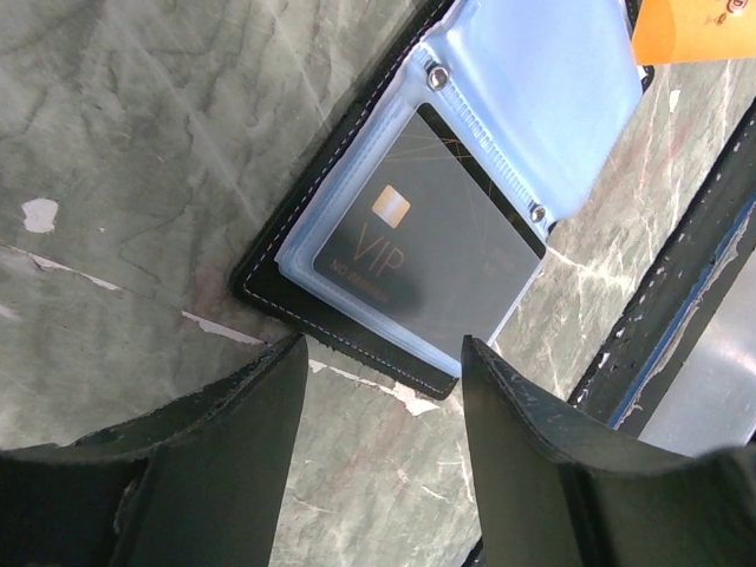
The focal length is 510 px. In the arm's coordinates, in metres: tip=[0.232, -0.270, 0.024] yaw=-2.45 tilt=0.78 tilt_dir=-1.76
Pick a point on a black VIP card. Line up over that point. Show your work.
Black VIP card: pixel (432, 251)
Spot straight below the gripper: (365, 335)
Error right in the picture ≈ 0.023 m
Error up in the picture ≈ 0.024 m
Picture right, in the arm's axes = (cos(yaw), sin(yaw)) = (cos(-2.45), sin(-2.45)) = (-0.770, -0.638)
Picture up, in the arm's axes = (-sin(yaw), cos(yaw)) = (0.638, -0.770)
Move = error right × picture right + error up × picture up = 0.023 × (-0.770, -0.638) + 0.024 × (0.638, -0.770) = (-0.002, -0.033) m
Goal = tip + move = (0.232, -0.270) + (-0.002, -0.033) = (0.230, -0.303) m
Distance to move = √((-0.002)² + (-0.033)²) = 0.033 m
Lined up already (within 0.02 m)? 0.033 ≥ 0.02, so no
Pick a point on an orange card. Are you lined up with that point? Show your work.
Orange card: pixel (689, 30)
Spot straight below the gripper: (365, 335)
Error right in the picture ≈ 0.119 m
Error up in the picture ≈ 0.087 m
Picture right, in the arm's axes = (cos(yaw), sin(yaw)) = (cos(-2.45), sin(-2.45)) = (-0.770, -0.638)
Picture up, in the arm's axes = (-sin(yaw), cos(yaw)) = (0.638, -0.770)
Move = error right × picture right + error up × picture up = 0.119 × (-0.770, -0.638) + 0.087 × (0.638, -0.770) = (-0.036, -0.143) m
Goal = tip + move = (0.232, -0.270) + (-0.036, -0.143) = (0.196, -0.413) m
Distance to move = √((-0.036)² + (-0.143)²) = 0.147 m
Lined up (within 0.02 m)? 0.147 ≥ 0.02, so no
